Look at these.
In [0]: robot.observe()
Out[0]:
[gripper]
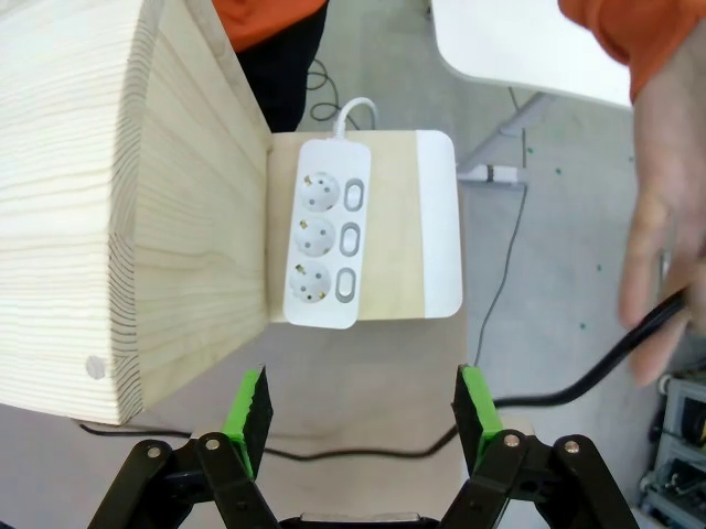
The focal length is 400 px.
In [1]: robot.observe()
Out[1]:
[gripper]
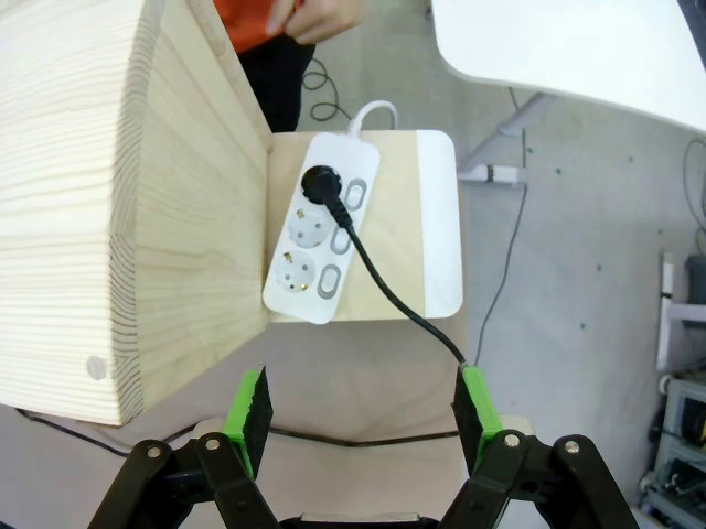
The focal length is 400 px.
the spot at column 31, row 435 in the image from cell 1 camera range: 0.432 m
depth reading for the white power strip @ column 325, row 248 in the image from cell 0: 0.365 m
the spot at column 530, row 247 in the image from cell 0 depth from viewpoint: 1.410 m
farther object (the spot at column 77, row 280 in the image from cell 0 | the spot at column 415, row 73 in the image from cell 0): The spot at column 415, row 73 in the image from cell 0
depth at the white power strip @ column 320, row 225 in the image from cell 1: 0.366 m
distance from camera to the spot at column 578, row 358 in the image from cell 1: 1.398 m
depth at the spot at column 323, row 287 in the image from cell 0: 0.364 m
